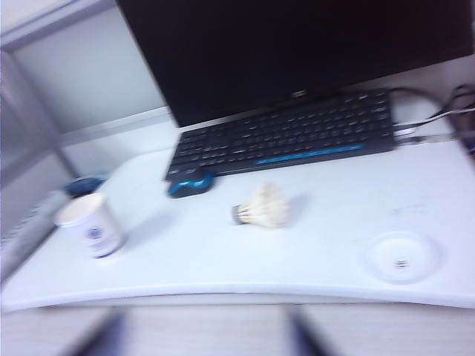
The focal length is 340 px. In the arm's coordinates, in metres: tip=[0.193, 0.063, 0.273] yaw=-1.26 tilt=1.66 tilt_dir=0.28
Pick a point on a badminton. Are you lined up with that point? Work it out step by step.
Badminton: at (261, 207)
Where the gripper would land, going straight down: below the image
Error right in the image ≈ -0.025 m
Error up in the image ≈ 0.317 m
Image right, in the arm's axes = (cos(yaw), sin(yaw)) = (cos(-1.26), sin(-1.26)) = (0.306, -0.952)
Image up, in the arm's axes = (-sin(yaw), cos(yaw)) = (0.952, 0.306)
Move = error right × image right + error up × image up = -0.025 × (0.306, -0.952) + 0.317 × (0.952, 0.306) = (0.294, 0.121) m
Goal = tip + move = (0.193, 0.063) + (0.294, 0.121) = (0.487, 0.184) m
Distance to move = √(0.294² + 0.121²) = 0.318 m
Lined up (within 0.02 m)? 0.318 ≥ 0.02, so no
